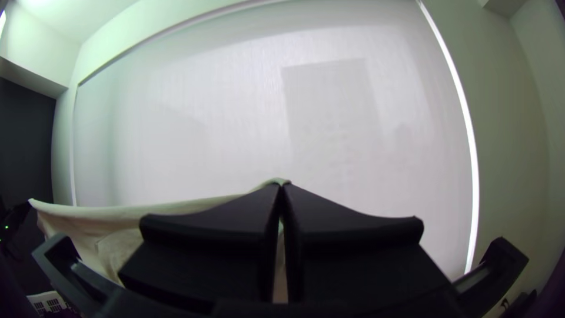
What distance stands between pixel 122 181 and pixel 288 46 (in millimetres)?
814

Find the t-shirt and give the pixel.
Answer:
(118, 229)

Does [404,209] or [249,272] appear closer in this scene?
[249,272]

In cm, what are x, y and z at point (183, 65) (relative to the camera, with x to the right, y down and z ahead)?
(-36.4, -25.6, 64.9)

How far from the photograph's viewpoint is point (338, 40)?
592mm

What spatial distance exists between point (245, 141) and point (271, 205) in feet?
1.72

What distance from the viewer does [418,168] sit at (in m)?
0.51

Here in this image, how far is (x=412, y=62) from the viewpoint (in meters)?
0.55

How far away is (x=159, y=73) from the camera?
0.66 m

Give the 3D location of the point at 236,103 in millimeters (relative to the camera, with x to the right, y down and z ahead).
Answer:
(-140, -95, 599)

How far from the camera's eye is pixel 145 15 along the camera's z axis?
29.50 inches

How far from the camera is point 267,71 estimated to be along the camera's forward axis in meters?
0.60

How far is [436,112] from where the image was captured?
521mm

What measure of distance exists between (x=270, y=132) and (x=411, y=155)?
427 millimetres

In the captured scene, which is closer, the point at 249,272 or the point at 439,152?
the point at 249,272

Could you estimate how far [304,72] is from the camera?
1.932 feet

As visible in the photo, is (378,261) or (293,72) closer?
(378,261)

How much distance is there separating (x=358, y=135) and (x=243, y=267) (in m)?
0.56
